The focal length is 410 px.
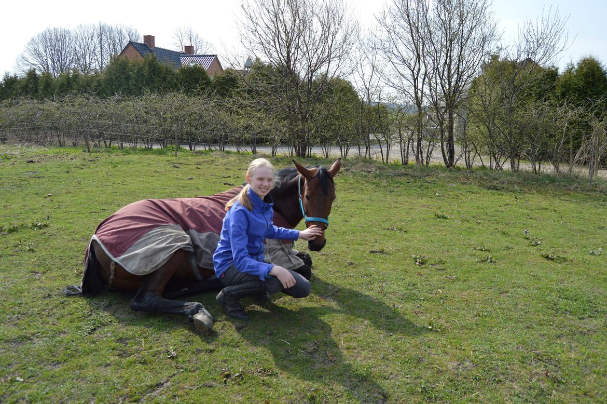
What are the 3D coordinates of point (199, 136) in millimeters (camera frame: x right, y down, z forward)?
(-4784, -3009, 18844)

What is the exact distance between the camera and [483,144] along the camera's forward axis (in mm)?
14312

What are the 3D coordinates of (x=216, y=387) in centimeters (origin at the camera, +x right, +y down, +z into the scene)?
(-61, 130, 285)

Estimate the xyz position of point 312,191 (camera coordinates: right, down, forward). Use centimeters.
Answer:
(9, -10, 415)

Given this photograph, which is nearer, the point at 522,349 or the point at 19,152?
the point at 522,349

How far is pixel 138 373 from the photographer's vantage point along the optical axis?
2.97 metres

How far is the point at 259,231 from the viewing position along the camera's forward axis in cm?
370

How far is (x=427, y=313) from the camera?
4102 millimetres

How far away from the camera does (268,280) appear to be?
11.7 feet

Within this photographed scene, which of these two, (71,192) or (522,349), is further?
(71,192)

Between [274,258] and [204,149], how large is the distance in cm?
1526

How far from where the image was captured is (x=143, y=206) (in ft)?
14.1

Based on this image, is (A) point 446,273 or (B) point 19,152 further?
(B) point 19,152

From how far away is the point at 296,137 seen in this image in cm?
1645

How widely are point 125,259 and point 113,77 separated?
30425 mm

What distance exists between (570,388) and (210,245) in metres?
3.27

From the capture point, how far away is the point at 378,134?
1562cm

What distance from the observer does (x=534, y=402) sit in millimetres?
2818

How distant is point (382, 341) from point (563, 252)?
14.9 feet

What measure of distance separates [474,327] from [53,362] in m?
3.57

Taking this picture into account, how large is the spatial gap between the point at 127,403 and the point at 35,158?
559 inches

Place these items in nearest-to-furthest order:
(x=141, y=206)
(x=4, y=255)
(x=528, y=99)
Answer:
(x=141, y=206) < (x=4, y=255) < (x=528, y=99)

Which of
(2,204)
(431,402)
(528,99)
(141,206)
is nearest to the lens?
(431,402)
